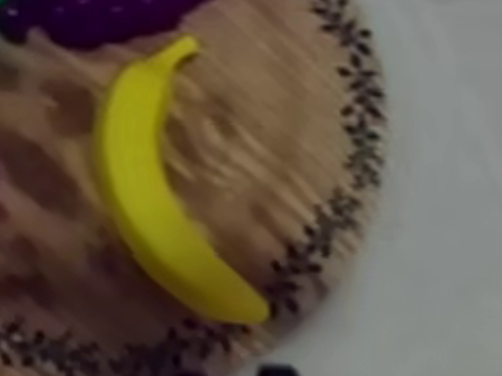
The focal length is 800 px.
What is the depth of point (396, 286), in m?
0.412
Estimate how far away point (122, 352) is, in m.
0.364
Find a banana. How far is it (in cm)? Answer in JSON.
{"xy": [180, 261], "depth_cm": 35.0}
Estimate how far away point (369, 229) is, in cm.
41.3
